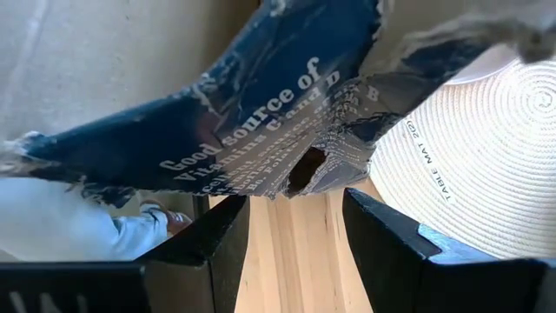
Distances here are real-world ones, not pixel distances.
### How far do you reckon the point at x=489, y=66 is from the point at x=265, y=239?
Approx. 302 mm.

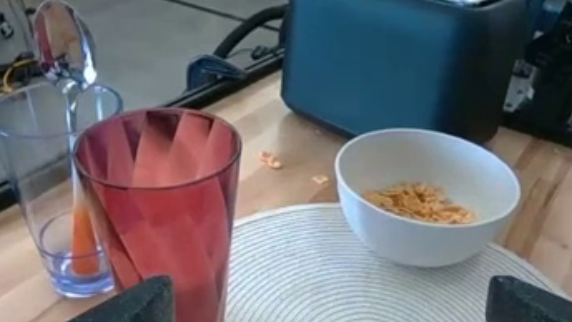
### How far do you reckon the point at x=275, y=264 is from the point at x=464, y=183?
Approx. 187 mm.

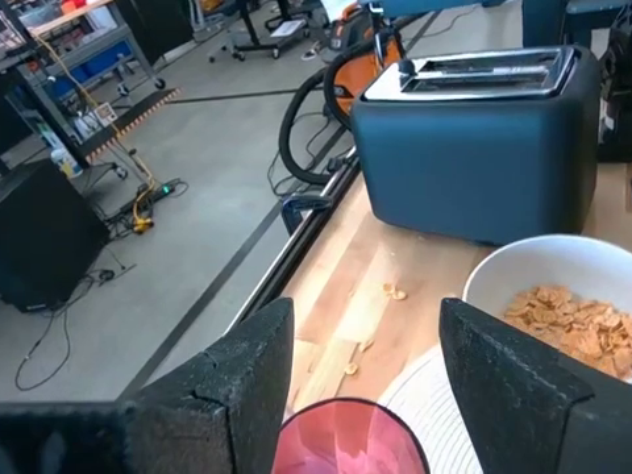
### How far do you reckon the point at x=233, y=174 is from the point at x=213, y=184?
Approx. 146 mm.

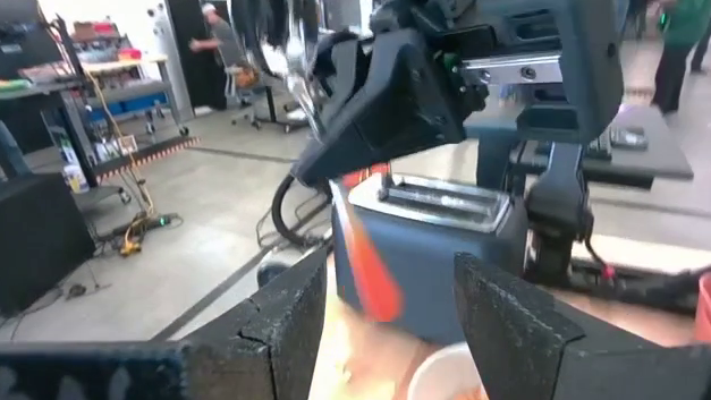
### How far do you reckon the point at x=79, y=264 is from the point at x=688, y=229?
Approx. 3669 mm.

